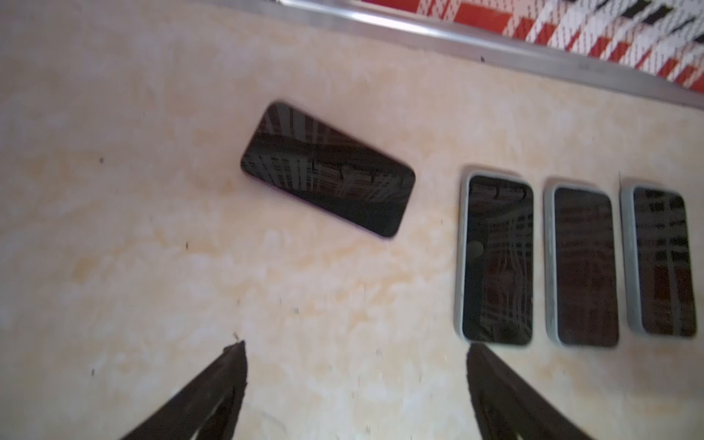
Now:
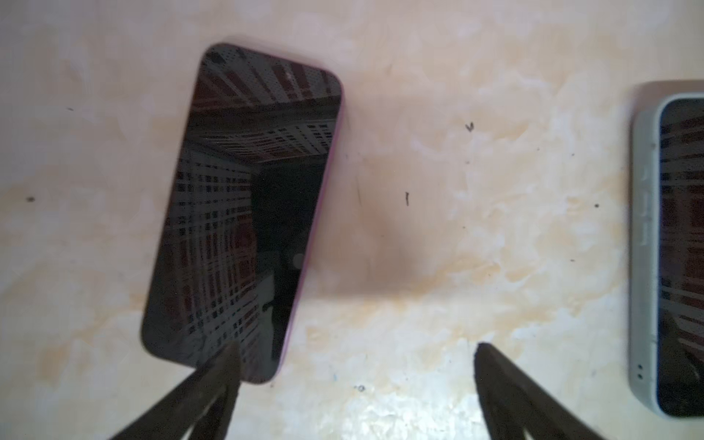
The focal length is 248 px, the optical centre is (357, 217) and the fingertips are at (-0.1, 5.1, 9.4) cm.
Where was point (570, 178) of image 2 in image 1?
[429, 204]
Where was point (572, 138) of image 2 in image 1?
[432, 184]
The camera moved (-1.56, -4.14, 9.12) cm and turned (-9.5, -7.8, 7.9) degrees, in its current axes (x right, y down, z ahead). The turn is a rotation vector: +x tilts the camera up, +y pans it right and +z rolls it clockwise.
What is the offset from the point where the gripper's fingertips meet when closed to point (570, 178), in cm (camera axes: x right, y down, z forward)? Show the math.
In image 1: (429, 204)
Lens distortion: small
Corrected for the turn = (429, 204) rotated by (9.5, 7.8, -7.9) degrees = (464, 147)
Disparity in x = 464 − 570 = -106 px
Pixels from centre = 464 − 357 = 107 px
Depth = (focal length × move right − pixels from centre × move ahead) ÷ disparity = (248 × (-1.56) − 107 × 9.12) ÷ (-106) = (-386.88 − 975.84) ÷ (-106) = -1362.72 ÷ (-106) = 12.9 cm
Right of the camera = (x − centre x) × depth ÷ focal length = (570 − 357) × 12.9 ÷ 248 = 11.1 cm
Down from the camera = (y − centre y) × depth ÷ focal length = (178 − 217) × 12.9 ÷ 248 = -2.0 cm
Offset = (right, down, depth) − fingertips = (11.1, -2.0, 12.9) − (-0.1, 5.1, 9.4) = (11.2, -7.1, 3.5) cm
Between the fingers? no
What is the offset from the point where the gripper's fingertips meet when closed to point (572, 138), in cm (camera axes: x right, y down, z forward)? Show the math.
In image 1: (432, 184)
Lens distortion: small
Corrected for the turn = (432, 184) rotated by (9.5, 7.8, -7.9) degrees = (466, 124)
Disparity in x = 466 − 572 = -106 px
Pixels from centre = 466 − 357 = 109 px
Depth = (focal length × move right − pixels from centre × move ahead) ÷ disparity = (248 × (-1.56) − 109 × 9.12) ÷ (-106) = (-386.88 − 994.08) ÷ (-106) = -1380.96 ÷ (-106) = 13.0 cm
Right of the camera ≈ 11.3 cm
Down from the camera ≈ -3.9 cm
Offset = (right, down, depth) − fingertips = (11.3, -3.9, 13.0) − (-0.1, 5.1, 9.4) = (11.4, -9.0, 3.6) cm
Between the fingers? no
